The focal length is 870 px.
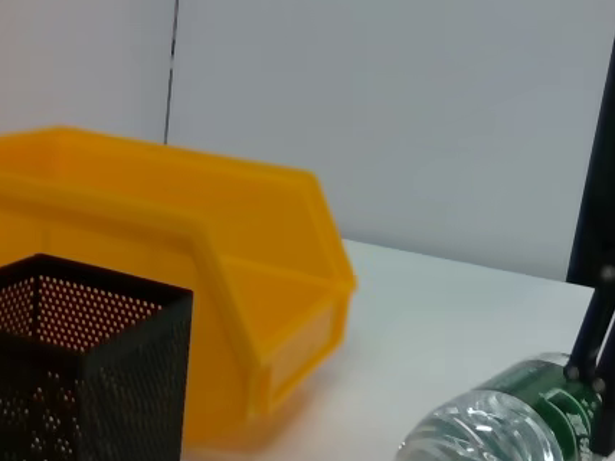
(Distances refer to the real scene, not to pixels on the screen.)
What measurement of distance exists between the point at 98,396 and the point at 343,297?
24.3 cm

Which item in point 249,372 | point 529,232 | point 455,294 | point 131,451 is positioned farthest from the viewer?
point 529,232

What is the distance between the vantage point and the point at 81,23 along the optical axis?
70.3cm

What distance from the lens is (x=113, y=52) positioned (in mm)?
756

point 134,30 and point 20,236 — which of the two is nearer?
point 20,236

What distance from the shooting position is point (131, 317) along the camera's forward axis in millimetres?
330

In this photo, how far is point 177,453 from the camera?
333mm

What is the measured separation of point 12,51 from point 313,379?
0.327 m

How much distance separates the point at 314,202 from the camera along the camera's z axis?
1.648 feet

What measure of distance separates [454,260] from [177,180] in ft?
1.231

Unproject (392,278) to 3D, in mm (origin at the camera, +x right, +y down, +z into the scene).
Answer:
(70, 40, 733)

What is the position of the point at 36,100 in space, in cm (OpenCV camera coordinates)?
(-20.9, -10.1, 66.7)

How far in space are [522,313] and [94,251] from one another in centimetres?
38.5

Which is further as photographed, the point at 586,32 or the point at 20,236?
the point at 586,32

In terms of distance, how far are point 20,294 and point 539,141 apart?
554 mm

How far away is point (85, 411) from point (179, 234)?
0.133m

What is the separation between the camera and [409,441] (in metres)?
0.366

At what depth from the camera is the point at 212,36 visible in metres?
0.841

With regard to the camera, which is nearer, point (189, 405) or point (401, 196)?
point (189, 405)

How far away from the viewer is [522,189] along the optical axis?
794mm

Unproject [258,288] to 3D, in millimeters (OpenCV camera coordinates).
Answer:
(-29, 34, 513)

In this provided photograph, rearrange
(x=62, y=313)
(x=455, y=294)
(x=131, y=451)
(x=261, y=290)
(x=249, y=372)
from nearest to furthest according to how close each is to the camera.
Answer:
(x=131, y=451) → (x=62, y=313) → (x=249, y=372) → (x=261, y=290) → (x=455, y=294)

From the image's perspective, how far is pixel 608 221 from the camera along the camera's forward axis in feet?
4.637
